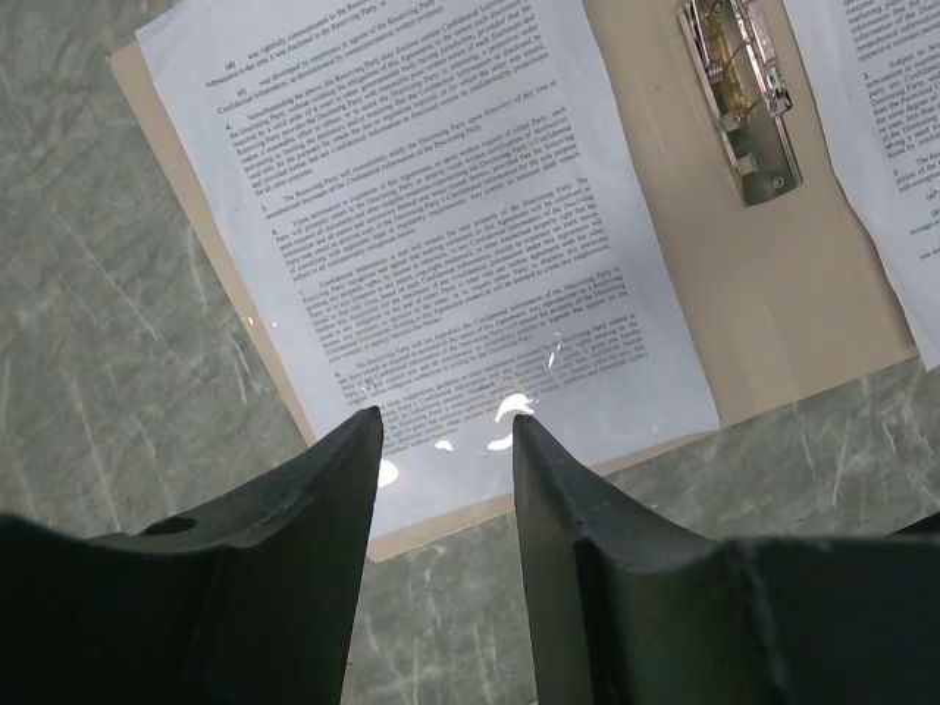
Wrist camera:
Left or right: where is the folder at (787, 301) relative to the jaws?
right
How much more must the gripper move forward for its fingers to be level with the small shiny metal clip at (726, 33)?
~20.6 cm
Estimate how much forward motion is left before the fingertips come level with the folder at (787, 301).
~12.7 cm
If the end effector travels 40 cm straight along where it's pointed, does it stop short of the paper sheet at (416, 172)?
no
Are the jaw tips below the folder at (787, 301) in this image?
yes
